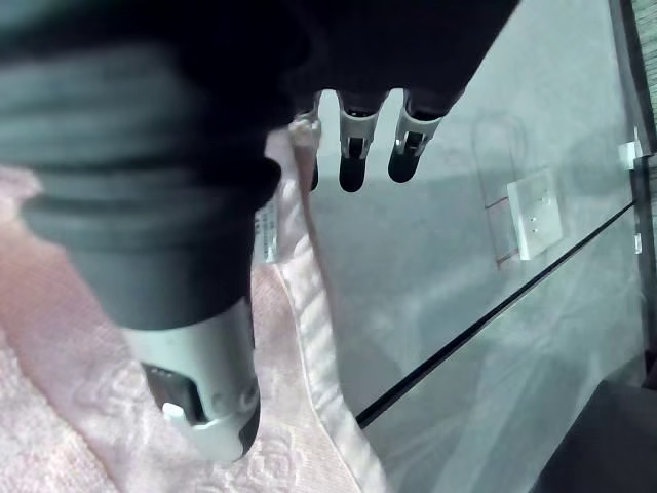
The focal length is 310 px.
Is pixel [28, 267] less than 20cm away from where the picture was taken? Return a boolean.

True

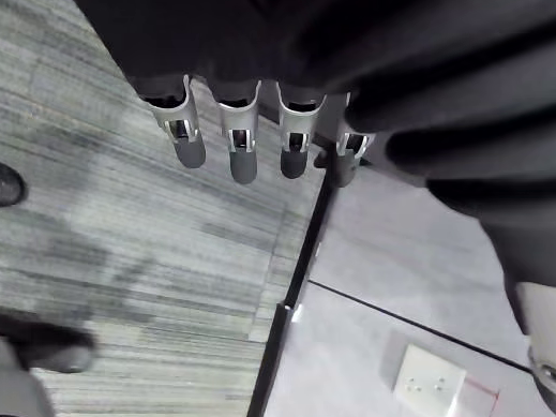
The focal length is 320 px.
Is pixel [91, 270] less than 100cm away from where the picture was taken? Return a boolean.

True

